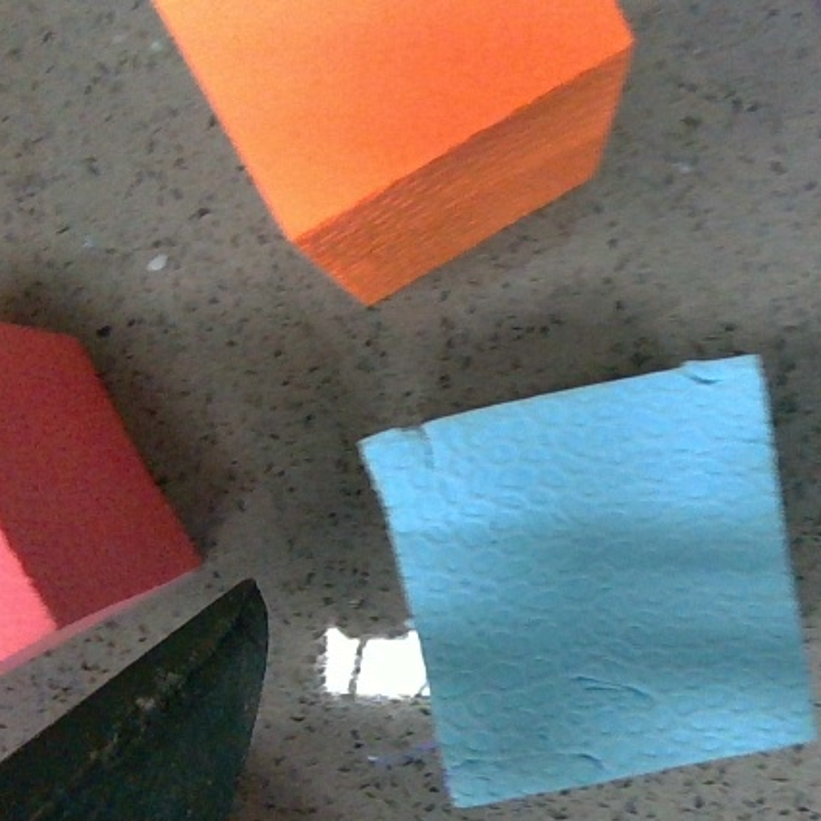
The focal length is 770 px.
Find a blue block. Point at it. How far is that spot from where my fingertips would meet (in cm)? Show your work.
Where the fingertips would meet: at (575, 635), depth ≈ 10.2 cm
Blue block: at (592, 534), depth ≈ 11.1 cm
Ahead = object depth − fingertip depth = 11.1 − 10.2 = 0.9 cm
Right of the fingertips ≈ 0.3 cm
Down from the fingertips ≈ -1.3 cm
Distance = √(ahead² + right² + down²) = √(0.9² + 0.3² + (-1.3)²) = 1.6 cm
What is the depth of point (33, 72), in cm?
16.5
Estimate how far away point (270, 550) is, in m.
0.171
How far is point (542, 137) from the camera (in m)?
0.125
